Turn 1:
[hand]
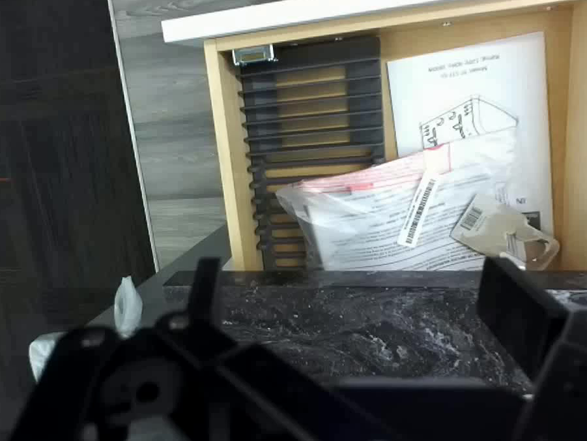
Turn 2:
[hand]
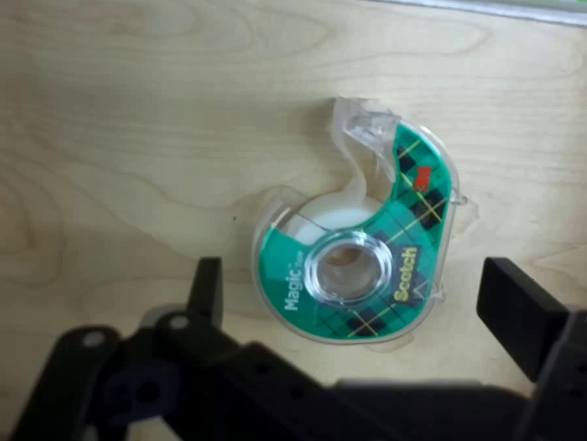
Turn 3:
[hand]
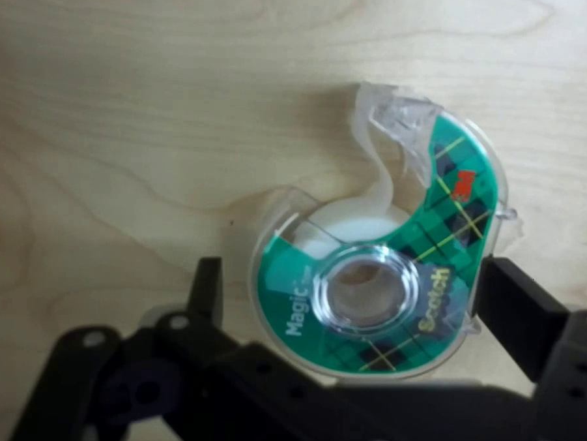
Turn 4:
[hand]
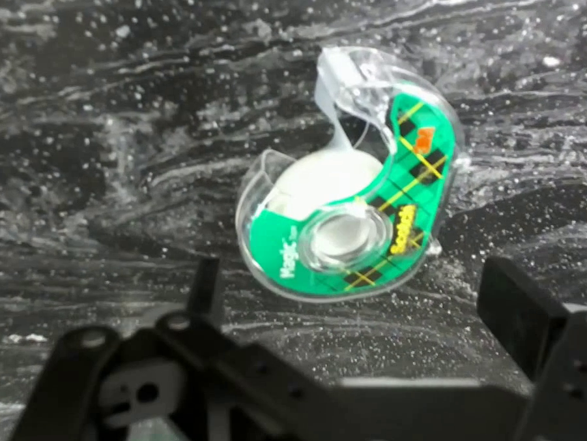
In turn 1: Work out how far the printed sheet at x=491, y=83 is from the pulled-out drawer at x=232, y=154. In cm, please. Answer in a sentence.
distance from the printed sheet at x=491, y=83 to the pulled-out drawer at x=232, y=154 is roughly 26.9cm
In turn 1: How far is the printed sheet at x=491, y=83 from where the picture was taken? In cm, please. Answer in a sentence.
The range from the camera to the printed sheet at x=491, y=83 is 49.4cm.
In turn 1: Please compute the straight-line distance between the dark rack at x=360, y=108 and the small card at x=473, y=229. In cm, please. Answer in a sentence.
The dark rack at x=360, y=108 and the small card at x=473, y=229 are 17.8cm apart.
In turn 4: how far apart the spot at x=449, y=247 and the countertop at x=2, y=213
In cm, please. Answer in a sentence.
The countertop at x=2, y=213 lies at a distance from the spot at x=449, y=247 of about 32.5cm.
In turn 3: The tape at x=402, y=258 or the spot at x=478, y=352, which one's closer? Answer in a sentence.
Out of the spot at x=478, y=352 and the tape at x=402, y=258, closest to the camera is the tape at x=402, y=258.
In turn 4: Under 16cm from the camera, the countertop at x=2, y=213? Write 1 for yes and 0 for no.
0
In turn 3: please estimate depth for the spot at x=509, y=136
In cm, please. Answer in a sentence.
Along the camera's viewing axis, the spot at x=509, y=136 is 15.7cm out.
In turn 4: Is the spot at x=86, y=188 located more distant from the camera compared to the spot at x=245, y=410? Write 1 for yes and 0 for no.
1
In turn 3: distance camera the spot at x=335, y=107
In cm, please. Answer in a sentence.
The spot at x=335, y=107 appears at a camera distance of 15.2cm.
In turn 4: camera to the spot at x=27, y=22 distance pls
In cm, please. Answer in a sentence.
Along the camera's viewing axis, the spot at x=27, y=22 is 24.7cm out.
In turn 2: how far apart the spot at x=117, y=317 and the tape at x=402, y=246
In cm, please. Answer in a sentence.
Taking depth into account, the spot at x=117, y=317 and the tape at x=402, y=246 are 13.0cm apart.
